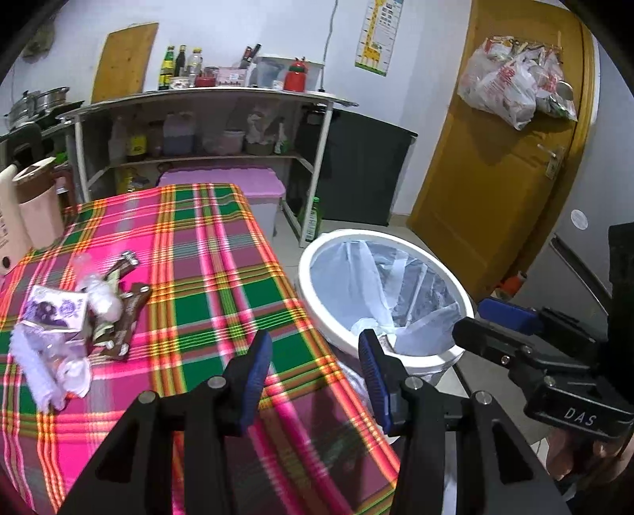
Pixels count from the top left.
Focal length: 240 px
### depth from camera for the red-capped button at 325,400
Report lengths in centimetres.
not in this picture

### How far does the camera sit from the bin at 380,301 in centimetres?
42.3 centimeters

